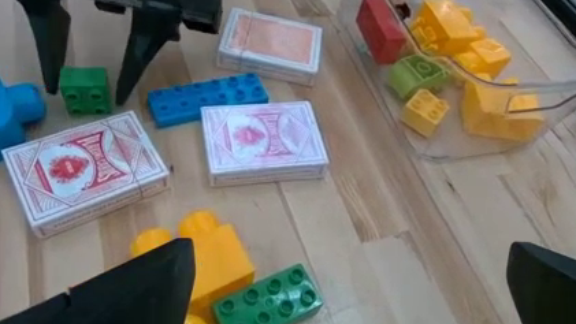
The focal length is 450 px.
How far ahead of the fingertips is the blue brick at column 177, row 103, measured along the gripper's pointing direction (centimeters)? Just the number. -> 26.6
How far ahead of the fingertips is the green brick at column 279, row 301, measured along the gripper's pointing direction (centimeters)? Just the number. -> 14.1
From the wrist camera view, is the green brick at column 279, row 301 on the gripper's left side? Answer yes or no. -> Yes
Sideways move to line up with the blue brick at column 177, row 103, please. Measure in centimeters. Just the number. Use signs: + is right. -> -12.2
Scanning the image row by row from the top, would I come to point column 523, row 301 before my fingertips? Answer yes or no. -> No
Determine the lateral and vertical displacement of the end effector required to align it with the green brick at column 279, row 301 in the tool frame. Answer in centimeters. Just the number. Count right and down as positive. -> (-3.2, 11.4)
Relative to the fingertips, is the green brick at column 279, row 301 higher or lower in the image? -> Lower
